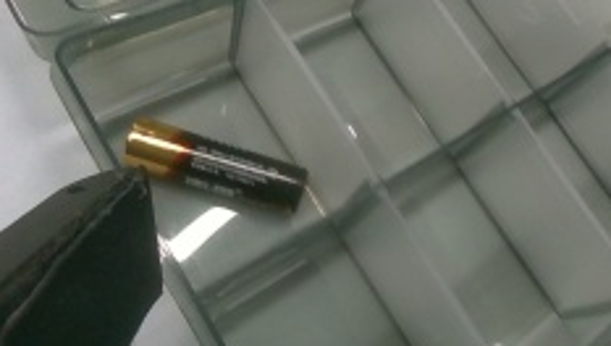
| distance from camera to the battery near 216,169 | 0.159 meters |
| depth order the spot at 572,247 vs the spot at 572,51 - farther | The spot at 572,51 |
| camera depth of the spot at 208,176 | 0.160 meters |
| which nearer the spot at 263,276 or the spot at 59,250 | The spot at 59,250 |
